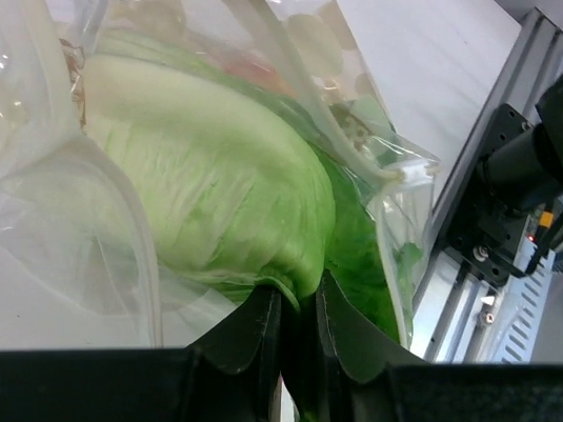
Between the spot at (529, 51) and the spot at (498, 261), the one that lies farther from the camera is the spot at (529, 51).
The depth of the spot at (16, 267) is 224 mm.
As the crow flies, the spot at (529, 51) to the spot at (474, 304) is 354 mm.
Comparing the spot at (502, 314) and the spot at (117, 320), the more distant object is the spot at (502, 314).
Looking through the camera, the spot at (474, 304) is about 324 mm away.
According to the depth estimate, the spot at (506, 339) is 324 mm from the camera.
